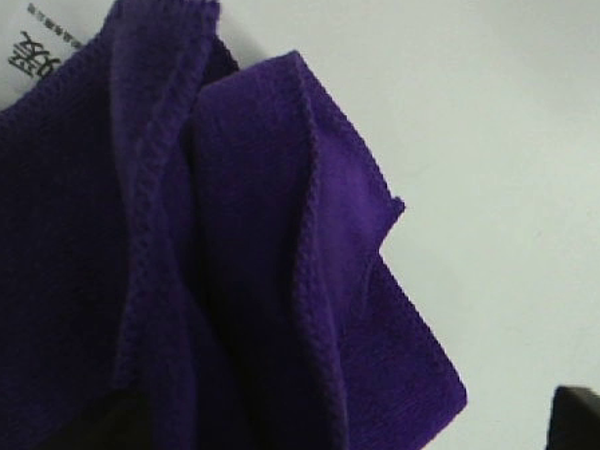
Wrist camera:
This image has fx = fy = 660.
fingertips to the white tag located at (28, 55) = 132mm.
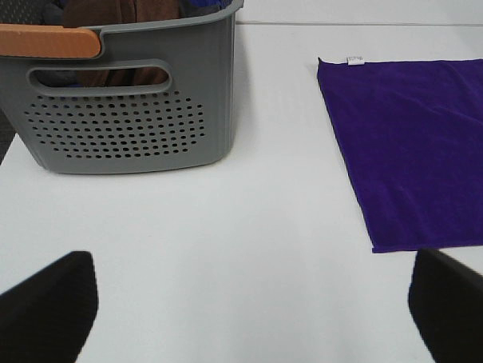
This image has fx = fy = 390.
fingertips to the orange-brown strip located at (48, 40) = 278mm.
